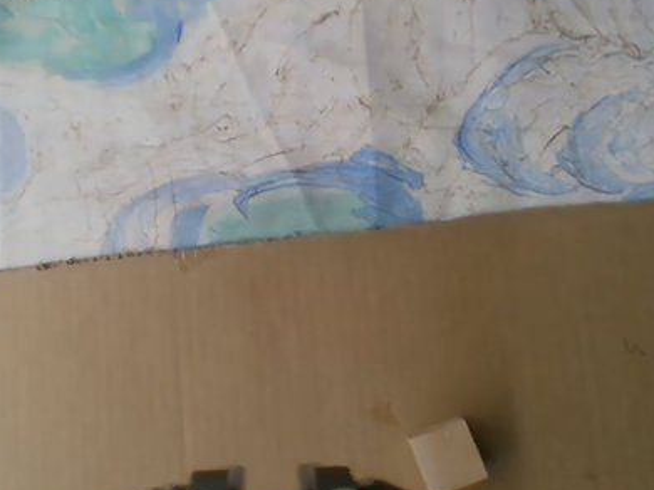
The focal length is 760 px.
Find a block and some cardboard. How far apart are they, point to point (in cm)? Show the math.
Block: at (445, 450), depth ≈ 38.3 cm
Cardboard: at (24, 393), depth ≈ 43.8 cm
Gap across the image ≈ 23.2 cm
Depth gap = 43.8 - 38.3 = 5.5 cm
Straight-line distance = sqrt(gap across the image^2 + depth gap^2) = sqrt(23.2^2 + 5.5^2) = 23.8 cm
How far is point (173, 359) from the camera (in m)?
0.432
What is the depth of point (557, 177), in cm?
43.1
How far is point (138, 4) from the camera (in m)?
0.470
